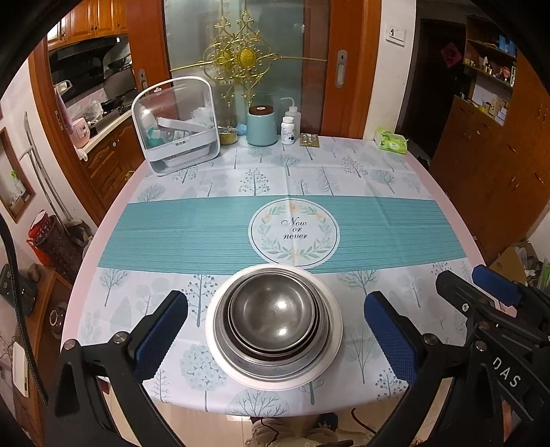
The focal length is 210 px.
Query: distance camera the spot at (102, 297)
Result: About 34.5 centimeters from the camera.
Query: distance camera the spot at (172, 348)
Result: About 30.0 centimeters from the camera.
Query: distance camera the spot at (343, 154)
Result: About 70.1 centimeters from the camera.
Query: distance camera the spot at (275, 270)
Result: About 38.5 centimeters from the camera.
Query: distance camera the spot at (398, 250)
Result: About 43.4 centimeters from the camera.
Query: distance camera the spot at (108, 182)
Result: About 121.1 centimeters from the camera.
